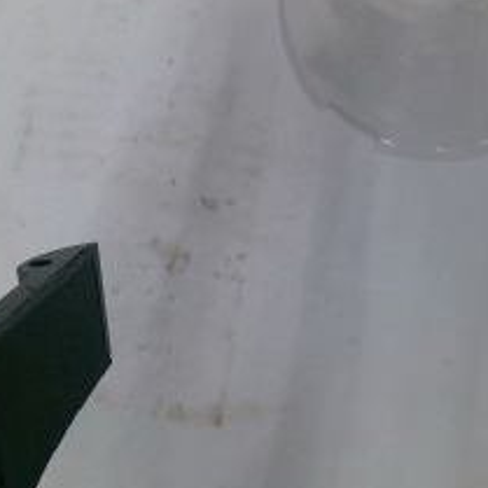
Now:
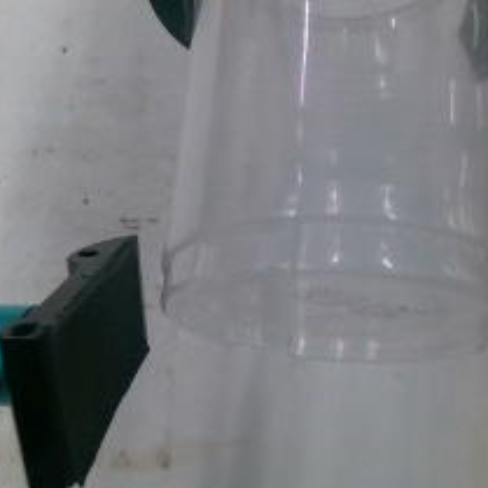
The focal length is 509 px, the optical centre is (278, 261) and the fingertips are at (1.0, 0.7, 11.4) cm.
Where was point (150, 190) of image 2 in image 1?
[230, 177]
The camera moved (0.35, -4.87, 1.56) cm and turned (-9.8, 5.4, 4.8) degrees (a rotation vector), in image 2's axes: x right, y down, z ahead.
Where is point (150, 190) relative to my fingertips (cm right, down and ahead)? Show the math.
Match in image 1: (230, 177)
Lens distortion: small
Without the rotation = (230, 177) rotated by (9.8, -5.4, -4.8) degrees = (167, 89)
Shift in y = 89 - 190 = -101 px
Pixels from centre = 89 - 261 = -172 px
Depth = (focal length × move down - pixels from centre × move ahead) / shift = (509 × (-4.87) - (-172) × 1.56) / (-101) = (-2478.83 - (-268.32)) / (-101) = -2210.51 / (-101) = 21.9 cm
Right of the camera = (x - centre x) × depth / focal length = (150 - 278) × 21.9 / 509 = -5.5 cm
Down from the camera = (y - centre y) × depth / focal length = (190 - 261) × 21.9 / 509 = -3.1 cm
From the fingertips = (right, down, depth) - fingertips = (-5.5, -3.1, 21.9) - (1.0, 0.7, 11.4) = (-6.5, -3.8, 10.5) cm
Would closing now pinch that exact spot? no
